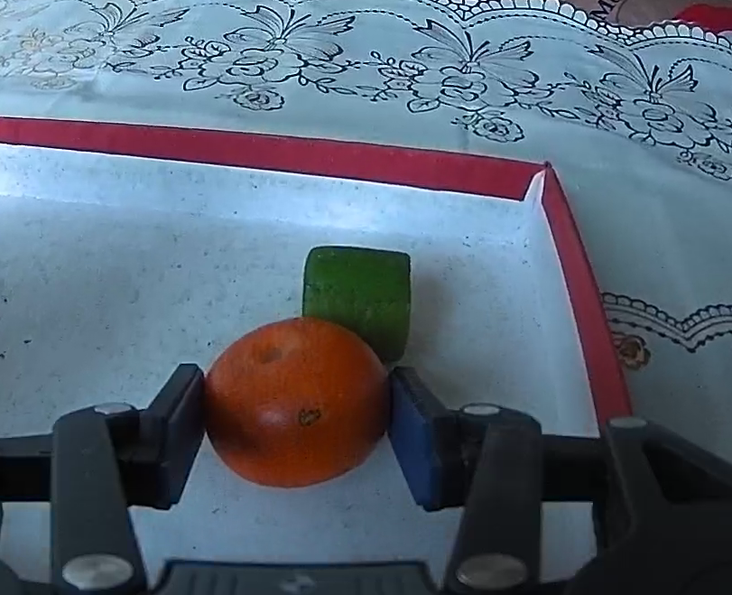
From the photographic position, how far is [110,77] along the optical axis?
13.48 inches

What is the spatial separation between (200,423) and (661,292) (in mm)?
178

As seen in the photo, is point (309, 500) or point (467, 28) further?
point (467, 28)

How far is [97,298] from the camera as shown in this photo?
209 millimetres

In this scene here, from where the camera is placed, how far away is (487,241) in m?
0.244

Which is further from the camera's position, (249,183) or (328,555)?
(249,183)

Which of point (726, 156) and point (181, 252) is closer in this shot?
point (181, 252)

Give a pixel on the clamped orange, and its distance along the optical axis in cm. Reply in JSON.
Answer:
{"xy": [298, 403], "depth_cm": 12.6}

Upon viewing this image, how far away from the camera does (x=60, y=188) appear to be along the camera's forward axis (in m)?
0.244

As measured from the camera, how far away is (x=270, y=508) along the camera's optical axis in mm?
160

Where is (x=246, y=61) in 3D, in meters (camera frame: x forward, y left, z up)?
(0.368, 0.068, 0.136)

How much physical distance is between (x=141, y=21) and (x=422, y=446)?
413 mm

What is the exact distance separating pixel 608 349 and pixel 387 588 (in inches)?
4.80

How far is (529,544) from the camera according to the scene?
0.066 metres

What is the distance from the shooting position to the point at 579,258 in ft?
0.633

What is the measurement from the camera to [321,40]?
0.394 meters

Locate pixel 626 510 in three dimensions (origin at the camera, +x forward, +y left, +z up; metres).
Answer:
(0.072, -0.030, -0.025)

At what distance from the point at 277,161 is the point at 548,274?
10.2 cm
